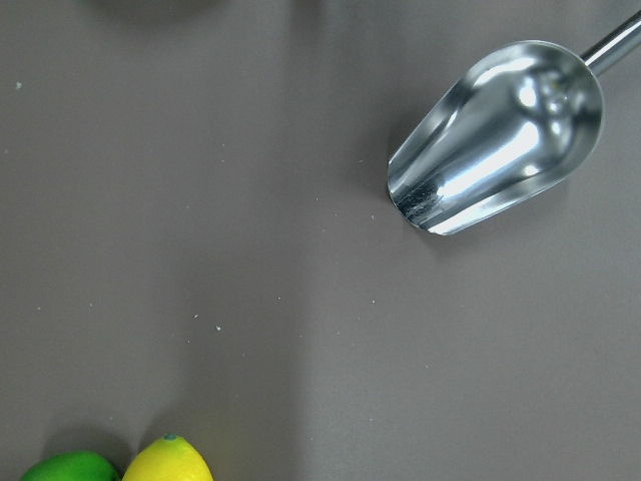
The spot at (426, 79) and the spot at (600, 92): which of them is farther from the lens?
The spot at (426, 79).
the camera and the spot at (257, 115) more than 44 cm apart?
No.
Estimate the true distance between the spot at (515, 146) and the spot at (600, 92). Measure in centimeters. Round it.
Approx. 6 cm.
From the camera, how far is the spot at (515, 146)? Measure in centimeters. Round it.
Approx. 32 cm.
